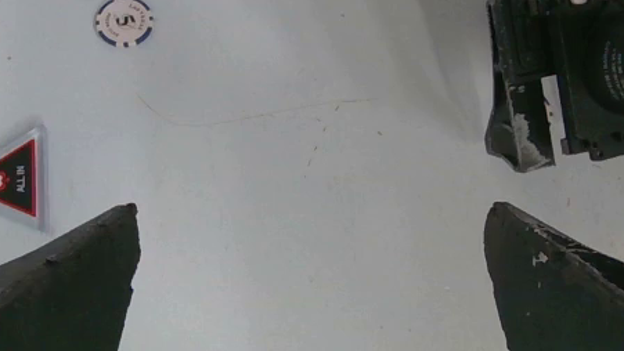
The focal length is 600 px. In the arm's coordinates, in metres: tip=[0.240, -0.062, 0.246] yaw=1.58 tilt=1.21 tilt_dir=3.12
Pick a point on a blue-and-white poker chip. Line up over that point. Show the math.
Blue-and-white poker chip: pixel (126, 14)
Where the gripper would land: (279, 301)
Gap right in the picture: about -0.114 m
Gap up in the picture: about 0.199 m
Picture right, in the arm's axes = (cos(yaw), sin(yaw)) = (cos(1.58), sin(1.58)) = (-0.009, 1.000)
Picture up, in the arm's axes = (-sin(yaw), cos(yaw)) = (-1.000, -0.009)
Move = gap right * picture right + gap up * picture up = -0.114 * (-0.009, 1.000) + 0.199 * (-1.000, -0.009) = (-0.198, -0.116) m
Target = tip + move = (0.240, -0.062) + (-0.198, -0.116) = (0.042, -0.178) m
Length of the move = sqrt((-0.198)^2 + (-0.116)^2) = 0.229 m
Lined up to begin with (within 0.02 m)? 0.229 >= 0.02, so no
